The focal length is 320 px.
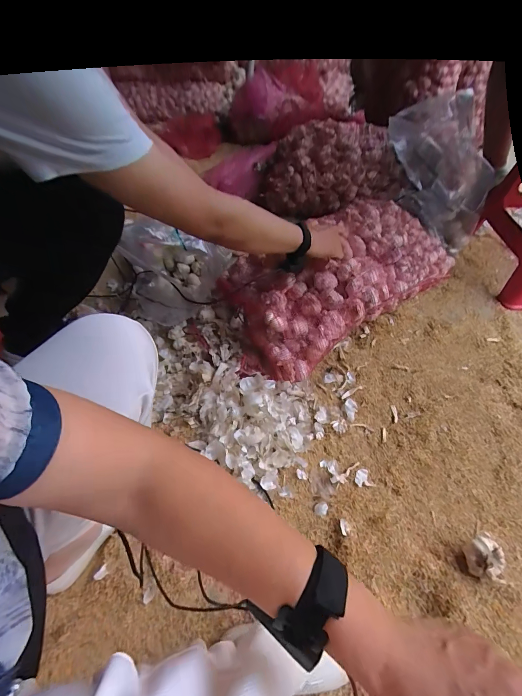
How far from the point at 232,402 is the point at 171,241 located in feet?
1.36

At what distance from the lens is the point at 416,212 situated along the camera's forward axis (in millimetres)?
1103

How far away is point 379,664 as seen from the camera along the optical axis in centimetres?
20.6

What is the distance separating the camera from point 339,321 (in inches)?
31.22

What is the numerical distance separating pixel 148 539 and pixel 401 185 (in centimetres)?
127.9

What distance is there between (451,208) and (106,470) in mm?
1231

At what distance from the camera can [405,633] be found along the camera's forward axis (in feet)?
0.70

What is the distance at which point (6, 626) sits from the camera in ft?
0.71

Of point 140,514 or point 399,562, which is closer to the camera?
point 140,514

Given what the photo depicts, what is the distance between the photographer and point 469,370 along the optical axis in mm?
845

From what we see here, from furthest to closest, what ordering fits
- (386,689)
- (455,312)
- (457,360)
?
(455,312), (457,360), (386,689)

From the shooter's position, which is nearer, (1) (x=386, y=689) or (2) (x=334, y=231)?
(1) (x=386, y=689)

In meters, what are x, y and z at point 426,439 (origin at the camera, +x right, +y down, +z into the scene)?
(0.376, 0.209, 0.725)

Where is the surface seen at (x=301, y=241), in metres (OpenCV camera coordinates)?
(0.088, -0.230, 0.688)

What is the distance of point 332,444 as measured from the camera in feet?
2.37

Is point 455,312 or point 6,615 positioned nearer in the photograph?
point 6,615

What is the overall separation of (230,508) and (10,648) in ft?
0.55

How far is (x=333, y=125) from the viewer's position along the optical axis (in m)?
1.27

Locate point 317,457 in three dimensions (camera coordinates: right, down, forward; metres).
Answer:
(0.124, 0.242, 0.703)

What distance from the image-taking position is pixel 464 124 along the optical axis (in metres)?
1.02

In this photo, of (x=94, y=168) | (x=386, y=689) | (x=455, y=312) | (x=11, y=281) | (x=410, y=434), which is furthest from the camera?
(x=455, y=312)

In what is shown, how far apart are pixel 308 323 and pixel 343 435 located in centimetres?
28.9

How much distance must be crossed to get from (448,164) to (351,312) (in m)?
0.74
